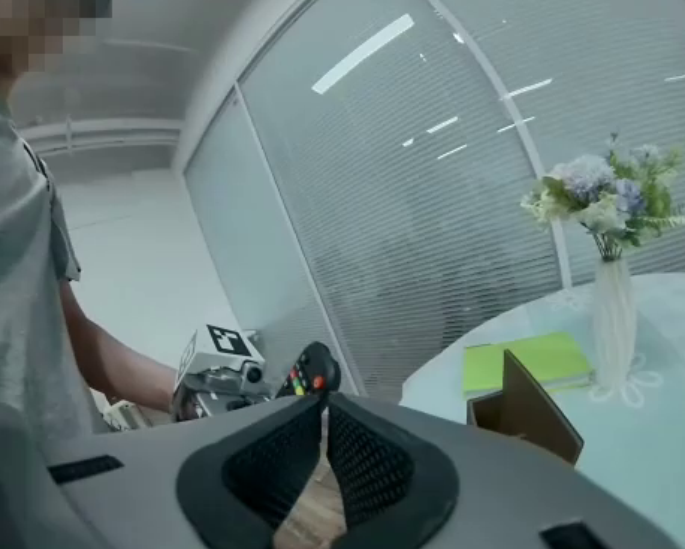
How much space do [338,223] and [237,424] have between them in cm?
104.0

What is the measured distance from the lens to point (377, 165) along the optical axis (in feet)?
2.916

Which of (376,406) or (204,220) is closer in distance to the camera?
(376,406)

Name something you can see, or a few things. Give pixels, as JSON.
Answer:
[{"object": "container", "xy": [537, 415]}]

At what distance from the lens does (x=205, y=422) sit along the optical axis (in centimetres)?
6.4

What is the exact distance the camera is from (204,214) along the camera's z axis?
1735 millimetres

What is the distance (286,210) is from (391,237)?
2.001 feet

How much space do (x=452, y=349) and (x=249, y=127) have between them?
1528mm

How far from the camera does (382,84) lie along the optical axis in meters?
0.768

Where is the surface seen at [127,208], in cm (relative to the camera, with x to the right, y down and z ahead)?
(-191.9, -62.0, 150.1)

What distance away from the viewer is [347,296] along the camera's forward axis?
3.769ft

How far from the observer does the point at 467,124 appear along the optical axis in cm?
66.8

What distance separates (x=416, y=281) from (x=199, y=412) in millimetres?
893

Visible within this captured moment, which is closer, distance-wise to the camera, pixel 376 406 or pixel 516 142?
pixel 376 406

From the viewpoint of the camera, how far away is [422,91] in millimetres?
705

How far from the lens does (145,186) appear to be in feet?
5.395

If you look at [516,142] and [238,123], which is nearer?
[516,142]

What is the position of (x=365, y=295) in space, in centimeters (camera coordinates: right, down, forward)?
(11.3, 10.1, 109.0)
